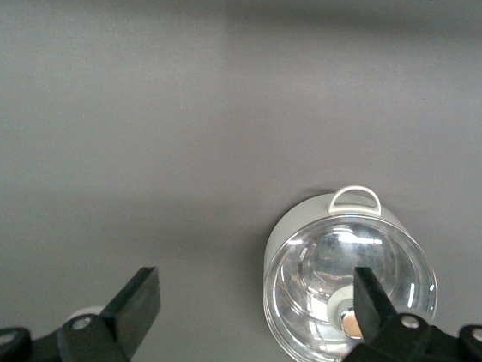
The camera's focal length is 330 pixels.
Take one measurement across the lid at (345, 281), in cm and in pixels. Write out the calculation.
Real size ≈ 23.3 cm
Edge pixels: (267, 320), (418, 246)
Apparent size = √((418 - 267)² + (320 - 246)²) = 168 px
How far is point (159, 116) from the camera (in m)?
0.560
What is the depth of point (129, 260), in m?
0.595
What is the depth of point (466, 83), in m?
0.545
